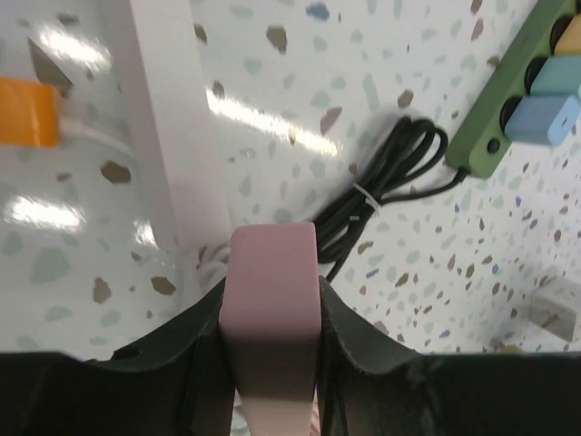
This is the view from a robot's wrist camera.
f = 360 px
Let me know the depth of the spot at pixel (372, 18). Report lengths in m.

Around 0.280 m.

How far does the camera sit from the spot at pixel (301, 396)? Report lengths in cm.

Approximately 12.3 cm.

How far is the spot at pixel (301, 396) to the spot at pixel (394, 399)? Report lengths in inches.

3.4 in

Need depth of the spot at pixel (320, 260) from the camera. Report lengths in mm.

About 304 mm from the camera.

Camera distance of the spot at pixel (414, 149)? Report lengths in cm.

Around 32.7 cm.

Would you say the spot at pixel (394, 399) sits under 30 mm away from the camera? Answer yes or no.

No.

